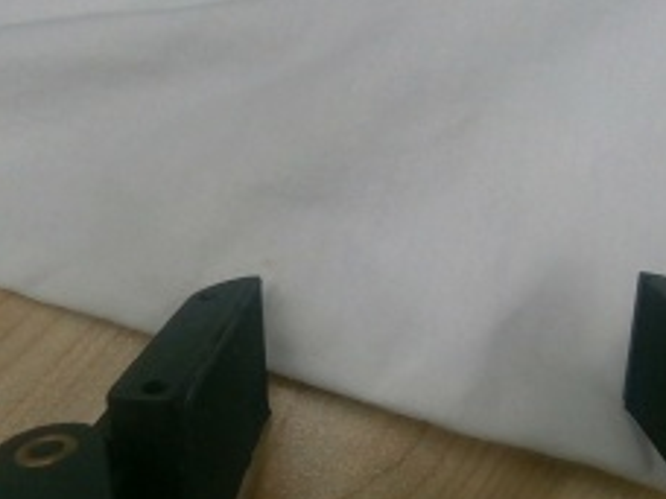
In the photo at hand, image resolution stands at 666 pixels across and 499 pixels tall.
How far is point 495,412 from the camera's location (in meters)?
0.107

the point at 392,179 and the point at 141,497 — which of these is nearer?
the point at 141,497

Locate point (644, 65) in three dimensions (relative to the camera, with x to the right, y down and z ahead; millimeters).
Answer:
(70, -42, 140)

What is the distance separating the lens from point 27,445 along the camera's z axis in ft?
0.216

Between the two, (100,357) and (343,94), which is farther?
(343,94)

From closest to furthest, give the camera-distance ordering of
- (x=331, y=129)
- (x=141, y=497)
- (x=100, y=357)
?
(x=141, y=497) → (x=100, y=357) → (x=331, y=129)

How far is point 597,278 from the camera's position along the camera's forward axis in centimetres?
11.8

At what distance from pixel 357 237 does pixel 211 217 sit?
1.10 inches

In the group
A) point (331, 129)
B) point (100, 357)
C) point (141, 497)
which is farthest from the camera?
point (331, 129)

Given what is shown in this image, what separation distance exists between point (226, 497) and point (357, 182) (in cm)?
6.9

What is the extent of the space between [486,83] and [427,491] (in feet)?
0.281

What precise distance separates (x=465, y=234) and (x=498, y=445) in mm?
40

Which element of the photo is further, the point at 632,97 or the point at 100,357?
the point at 632,97

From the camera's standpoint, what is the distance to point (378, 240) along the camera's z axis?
0.121 meters

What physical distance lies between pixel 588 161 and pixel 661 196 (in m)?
0.016

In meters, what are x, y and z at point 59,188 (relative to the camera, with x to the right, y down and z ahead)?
(-0.051, -0.011, 0.125)

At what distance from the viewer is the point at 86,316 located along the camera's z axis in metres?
0.115

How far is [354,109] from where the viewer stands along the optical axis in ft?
0.439

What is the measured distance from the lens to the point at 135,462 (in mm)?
66

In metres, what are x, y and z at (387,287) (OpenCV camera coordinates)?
(0.010, 0.007, 0.117)

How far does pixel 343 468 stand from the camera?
10.3 cm

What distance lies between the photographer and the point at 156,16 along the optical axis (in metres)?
0.143

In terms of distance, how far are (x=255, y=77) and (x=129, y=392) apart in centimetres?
8.7
